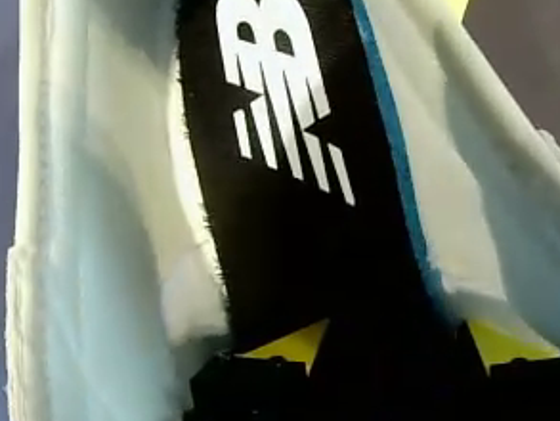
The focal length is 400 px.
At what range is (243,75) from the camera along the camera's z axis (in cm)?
9.7

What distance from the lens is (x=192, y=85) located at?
0.347 ft

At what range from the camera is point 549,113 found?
0.11 m

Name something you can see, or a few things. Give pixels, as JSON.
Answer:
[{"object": "white logo", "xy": [281, 96]}, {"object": "black insole", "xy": [310, 180]}]

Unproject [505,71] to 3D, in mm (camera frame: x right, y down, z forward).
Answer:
(73, -46, 111)

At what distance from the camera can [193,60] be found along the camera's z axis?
0.10 metres

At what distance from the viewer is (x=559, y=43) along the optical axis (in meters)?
0.10

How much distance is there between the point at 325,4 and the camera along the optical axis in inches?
3.25

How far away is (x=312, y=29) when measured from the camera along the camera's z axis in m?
0.09

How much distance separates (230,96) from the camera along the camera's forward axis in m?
0.10
